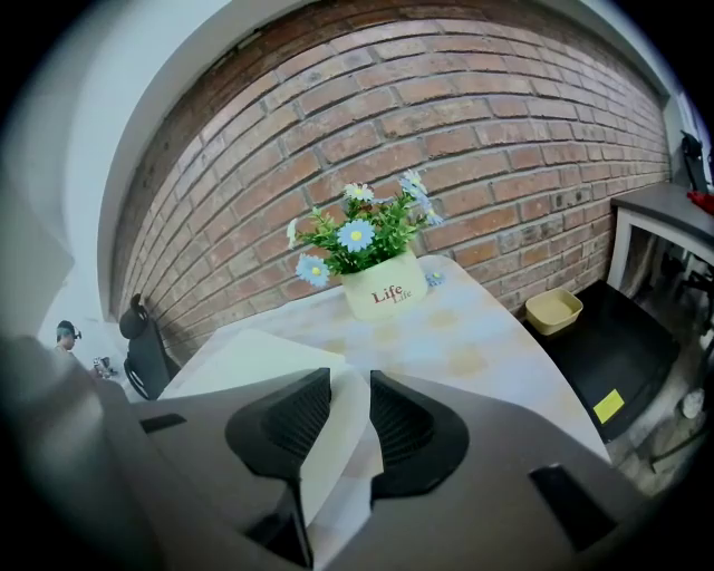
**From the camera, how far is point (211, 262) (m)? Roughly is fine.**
0.41 metres.

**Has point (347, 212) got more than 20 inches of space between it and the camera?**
No.

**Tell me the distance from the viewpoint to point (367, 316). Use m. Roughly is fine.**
0.24 metres.

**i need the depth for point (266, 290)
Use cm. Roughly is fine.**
43 centimetres.

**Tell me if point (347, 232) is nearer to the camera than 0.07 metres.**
No.

